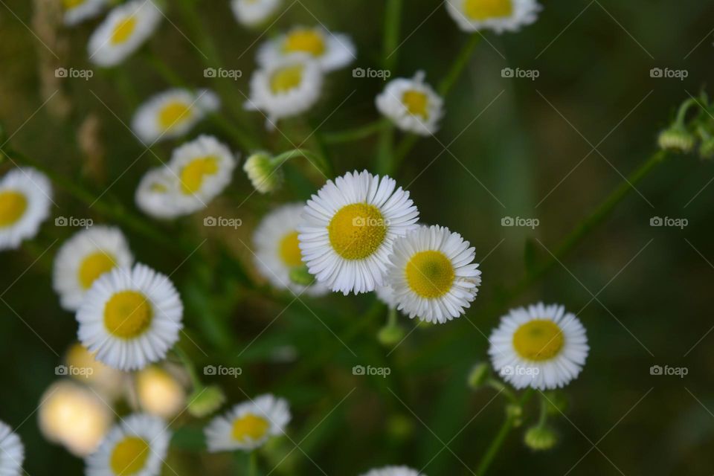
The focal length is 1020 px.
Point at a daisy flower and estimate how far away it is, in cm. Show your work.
Pixel: (354, 230)
Edge pixels: (321, 282), (388, 178)
Size in pixels = sqrt((388 - 321)^2 + (282 - 178)^2) = 124 px
Real size ≈ 1.7 cm
Distance from the camera = focal length * real size / size in pixels = 1020 * 1.7 / 124 = 14.0 cm
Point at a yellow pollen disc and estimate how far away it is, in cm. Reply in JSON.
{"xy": [357, 230], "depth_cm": 13.9}
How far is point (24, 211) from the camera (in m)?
0.181
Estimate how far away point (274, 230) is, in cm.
18.0
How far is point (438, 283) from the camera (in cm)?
13.8
